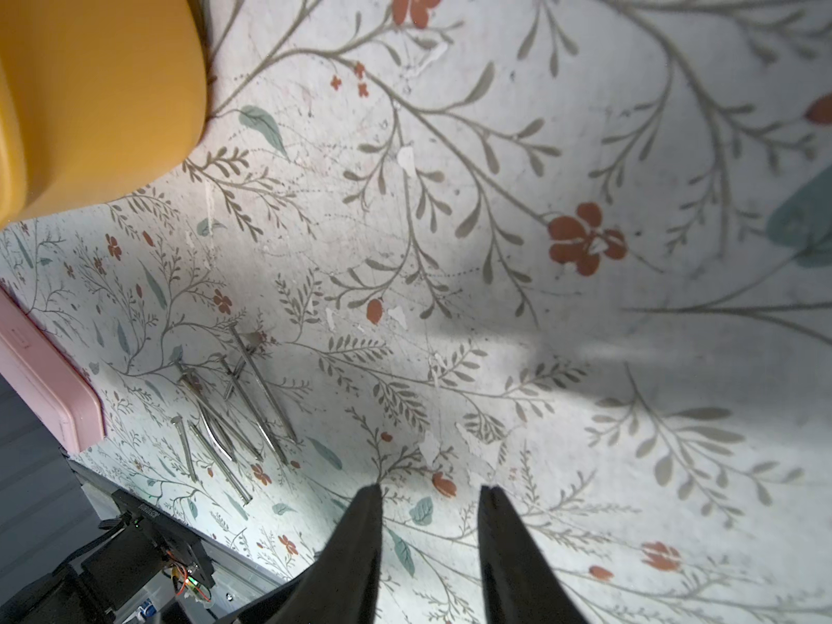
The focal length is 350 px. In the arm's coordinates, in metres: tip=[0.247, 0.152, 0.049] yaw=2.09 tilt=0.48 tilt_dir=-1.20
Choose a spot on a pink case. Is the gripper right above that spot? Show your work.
Pink case: at (59, 395)
Spot straight below the gripper: (490, 409)
Error right in the picture ≈ -0.417 m
Error up in the picture ≈ -0.120 m, ignoring height (the point only appears above the landing spot because of the viewpoint)
Picture right, in the arm's axes = (cos(yaw), sin(yaw)) = (cos(2.09), sin(2.09)) = (-0.496, 0.868)
Picture up, in the arm's axes = (-sin(yaw), cos(yaw)) = (-0.868, -0.496)
Move = error right × picture right + error up × picture up = -0.417 × (-0.496, 0.868) + (-0.120) × (-0.868, -0.496) = (0.311, -0.302) m
New position = tip + move = (0.247, 0.152) + (0.311, -0.302) = (0.558, -0.150) m
Length of the move = √(0.311² + (-0.302)²) = 0.434 m
Lined up (within 0.02 m)? 0.434 ≥ 0.02, so no
